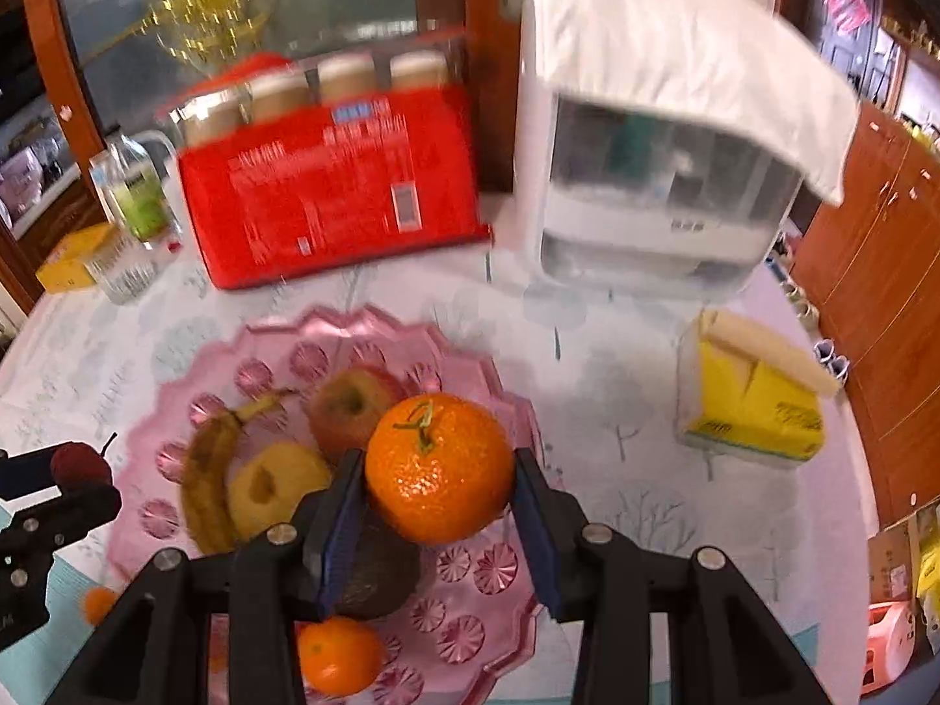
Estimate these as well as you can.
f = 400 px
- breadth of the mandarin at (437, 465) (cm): 4.1
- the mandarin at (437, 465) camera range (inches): 3.9
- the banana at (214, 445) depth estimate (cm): 22.1
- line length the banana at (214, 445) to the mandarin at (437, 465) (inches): 7.5
